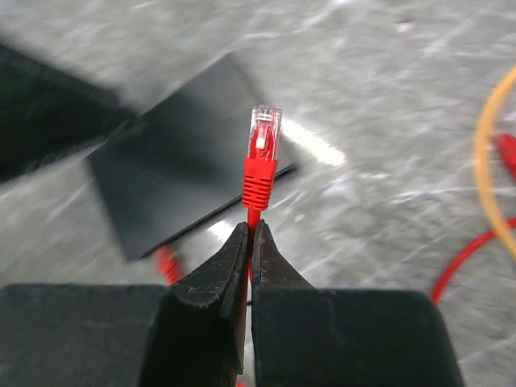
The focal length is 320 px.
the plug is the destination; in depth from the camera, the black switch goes closer
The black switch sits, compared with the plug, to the left in the photo.
